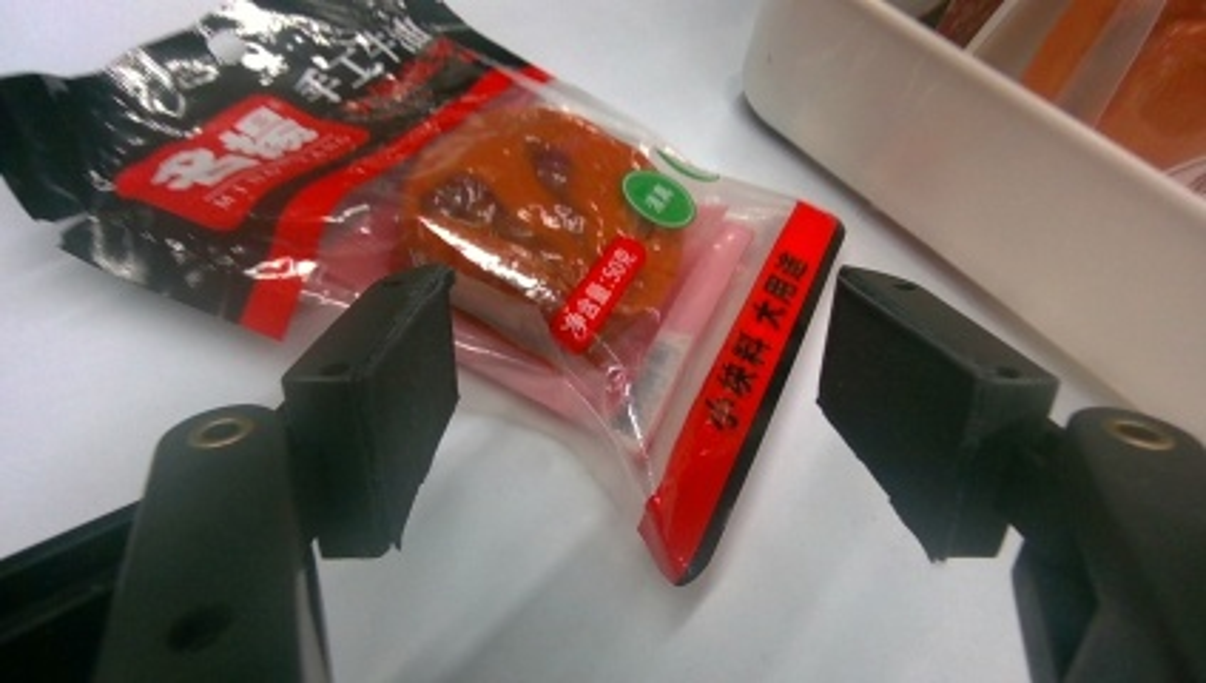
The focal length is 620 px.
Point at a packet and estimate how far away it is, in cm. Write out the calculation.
Location: (319, 146)
Edge pixels: (124, 57), (771, 409)
Size in the image = √((771 − 124)² + (409 − 57)²) = 737 px
Physical size ≈ 15.3 cm
Depth = focal length × physical size / size in the image = 620 × 15.3 / 737 = 12.9 cm
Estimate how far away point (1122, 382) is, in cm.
14.8
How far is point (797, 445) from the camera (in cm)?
13.1
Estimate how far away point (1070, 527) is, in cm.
6.0
